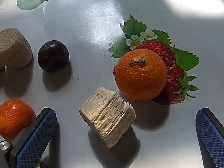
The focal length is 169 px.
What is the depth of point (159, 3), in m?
0.185
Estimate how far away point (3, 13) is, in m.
0.182
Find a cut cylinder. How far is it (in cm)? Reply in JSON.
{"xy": [106, 120], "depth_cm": 8.4}
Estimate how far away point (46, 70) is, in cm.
12.8
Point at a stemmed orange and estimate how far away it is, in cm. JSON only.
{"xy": [141, 74], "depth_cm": 10.1}
